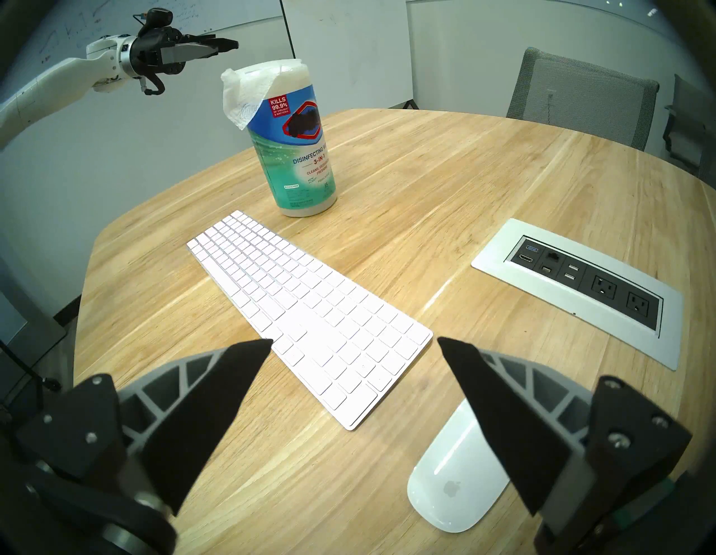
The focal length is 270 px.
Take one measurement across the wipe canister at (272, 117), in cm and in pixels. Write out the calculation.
Real size ≈ 21.8 cm
Endpoints: (260, 63), (295, 216)
Size in pixels = √((295 - 260)² + (216 - 63)²) = 157 px
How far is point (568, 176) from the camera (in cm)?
42.8
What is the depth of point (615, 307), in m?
0.241
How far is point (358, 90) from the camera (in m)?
2.053
